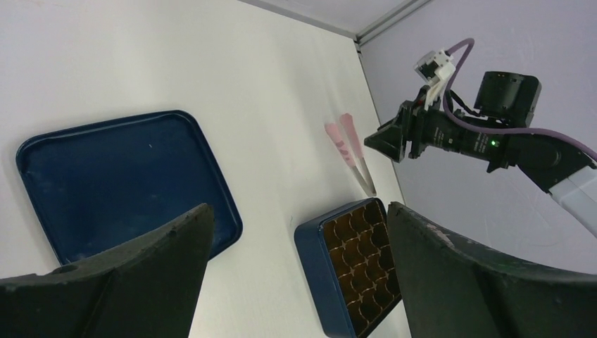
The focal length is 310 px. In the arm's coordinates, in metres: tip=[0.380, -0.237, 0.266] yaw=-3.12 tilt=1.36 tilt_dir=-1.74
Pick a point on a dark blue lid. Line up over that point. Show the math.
Dark blue lid: at (117, 174)
Where the gripper would land: (143, 258)
Offset right in the picture ≈ -0.043 m
Offset up in the picture ≈ 0.084 m
Picture right, in the arm's axes = (cos(yaw), sin(yaw)) = (cos(-3.12), sin(-3.12)) = (-1.000, -0.022)
Picture up, in the arm's axes = (-sin(yaw), cos(yaw)) = (0.022, -1.000)
Move = offset right × picture right + offset up × picture up = -0.043 × (-1.000, -0.022) + 0.084 × (0.022, -1.000) = (0.045, -0.083) m
Target = tip + move = (0.380, -0.237) + (0.045, -0.083) = (0.425, -0.320) m
Distance to move = √(0.045² + (-0.083)²) = 0.094 m
Lined up before the move (within 0.02 m)? 0.094 ≥ 0.02, so no
